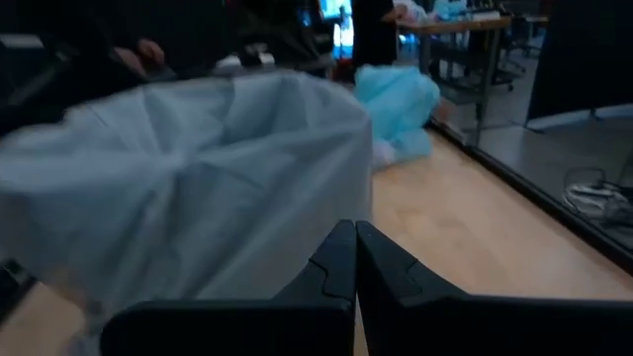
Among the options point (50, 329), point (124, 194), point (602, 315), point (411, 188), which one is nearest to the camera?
point (602, 315)

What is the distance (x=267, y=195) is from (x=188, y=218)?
38 mm

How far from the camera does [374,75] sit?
28.78 inches

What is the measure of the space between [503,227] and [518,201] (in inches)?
4.30

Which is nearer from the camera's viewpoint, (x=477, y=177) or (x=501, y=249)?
(x=501, y=249)

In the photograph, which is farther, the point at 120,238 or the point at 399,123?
the point at 399,123

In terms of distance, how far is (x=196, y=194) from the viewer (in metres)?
0.15

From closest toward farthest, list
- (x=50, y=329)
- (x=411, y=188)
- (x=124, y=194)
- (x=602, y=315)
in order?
(x=602, y=315)
(x=124, y=194)
(x=50, y=329)
(x=411, y=188)

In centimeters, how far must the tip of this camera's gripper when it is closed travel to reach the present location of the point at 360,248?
2.4

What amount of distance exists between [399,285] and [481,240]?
0.51m

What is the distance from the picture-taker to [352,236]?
89 millimetres

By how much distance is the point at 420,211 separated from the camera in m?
0.58

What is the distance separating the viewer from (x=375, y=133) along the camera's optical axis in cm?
69.1

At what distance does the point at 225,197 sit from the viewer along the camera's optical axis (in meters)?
0.15

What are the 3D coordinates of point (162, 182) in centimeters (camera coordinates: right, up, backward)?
(-7.1, -0.1, -14.5)

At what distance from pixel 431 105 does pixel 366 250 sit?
759 mm

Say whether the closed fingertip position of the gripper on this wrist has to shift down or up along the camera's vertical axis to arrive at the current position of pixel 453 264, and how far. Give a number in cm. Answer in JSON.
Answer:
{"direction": "down", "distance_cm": 10.3}

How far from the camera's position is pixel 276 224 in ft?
0.53

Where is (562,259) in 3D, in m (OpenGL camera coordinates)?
(0.355, -0.118, -0.469)

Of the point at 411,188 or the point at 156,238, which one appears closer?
the point at 156,238

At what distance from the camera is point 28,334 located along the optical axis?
0.40 meters

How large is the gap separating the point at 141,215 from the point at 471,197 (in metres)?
0.60

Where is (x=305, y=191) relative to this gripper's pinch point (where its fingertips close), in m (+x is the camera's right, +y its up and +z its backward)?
(-0.019, 0.013, -0.055)

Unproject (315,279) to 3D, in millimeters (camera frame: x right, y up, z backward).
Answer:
(-1, -21, -67)

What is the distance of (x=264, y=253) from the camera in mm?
160

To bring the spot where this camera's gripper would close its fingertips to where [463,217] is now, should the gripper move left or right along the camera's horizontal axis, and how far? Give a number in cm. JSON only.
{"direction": "right", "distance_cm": 23.8}
